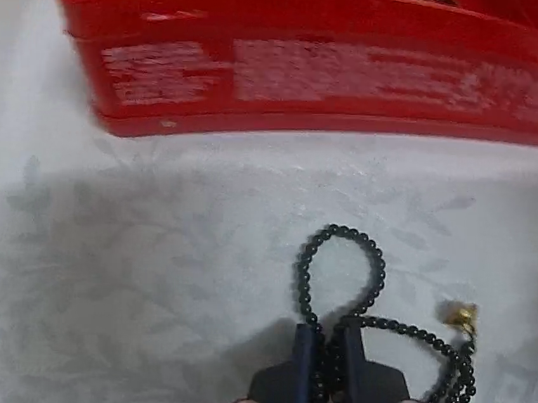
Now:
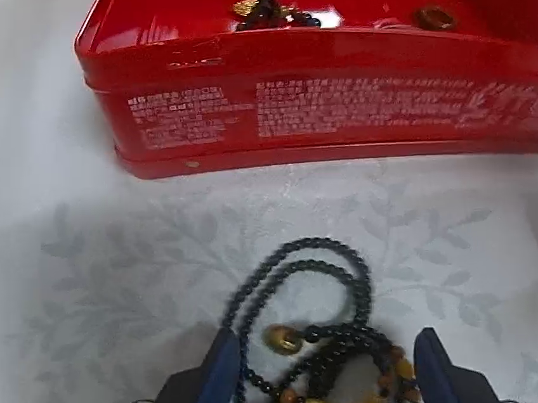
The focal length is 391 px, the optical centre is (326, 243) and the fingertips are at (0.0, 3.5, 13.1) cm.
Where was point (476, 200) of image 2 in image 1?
[461, 186]
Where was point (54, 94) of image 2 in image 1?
[40, 47]
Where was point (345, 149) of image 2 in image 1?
[329, 120]
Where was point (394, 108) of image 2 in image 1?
[384, 80]
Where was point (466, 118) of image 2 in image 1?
[459, 100]
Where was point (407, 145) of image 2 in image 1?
[395, 122]
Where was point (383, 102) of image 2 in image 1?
[372, 73]
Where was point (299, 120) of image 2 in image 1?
[282, 84]
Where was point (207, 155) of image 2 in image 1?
[183, 115]
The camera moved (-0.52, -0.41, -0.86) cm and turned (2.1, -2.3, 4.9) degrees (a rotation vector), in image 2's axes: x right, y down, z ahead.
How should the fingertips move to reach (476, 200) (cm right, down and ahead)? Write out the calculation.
In image 1: (461, 186)
Lens distortion: too large to triangulate
Depth by eye ≈ 16.6 cm
Right of the camera ≈ 6.8 cm
Down from the camera ≈ -1.9 cm
Offset = (right, down, depth) - fingertips = (6.8, -1.9, 16.6) - (0.0, 3.5, 13.1) = (6.8, -5.4, 3.5) cm
Would closing now pinch that exact spot? no
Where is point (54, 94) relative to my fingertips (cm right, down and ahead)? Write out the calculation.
In image 1: (40, 47)
Lens distortion: too large to triangulate
Depth by eye ≈ 16.7 cm
Right of the camera ≈ -15.1 cm
Down from the camera ≈ -8.3 cm
Offset = (right, down, depth) - fingertips = (-15.1, -8.3, 16.7) - (0.0, 3.5, 13.1) = (-15.1, -11.8, 3.6) cm
Would closing now pinch that exact spot? no
